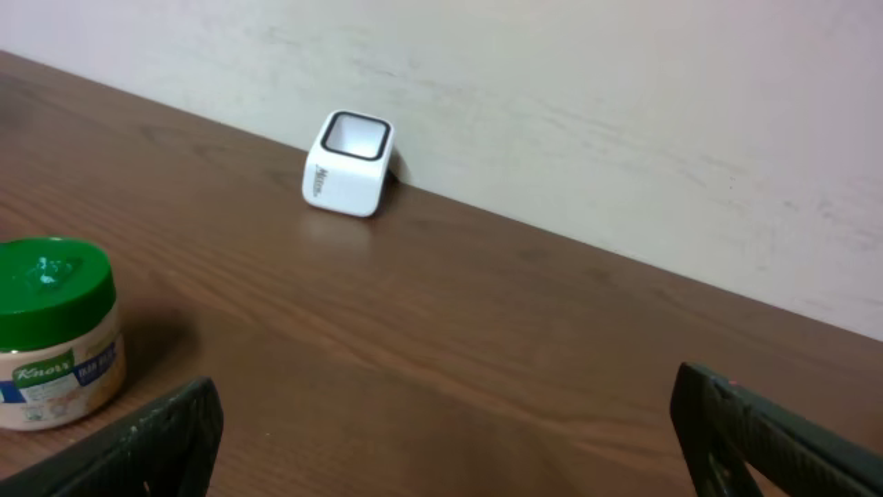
fingertips → the jar - 21.9 centimeters
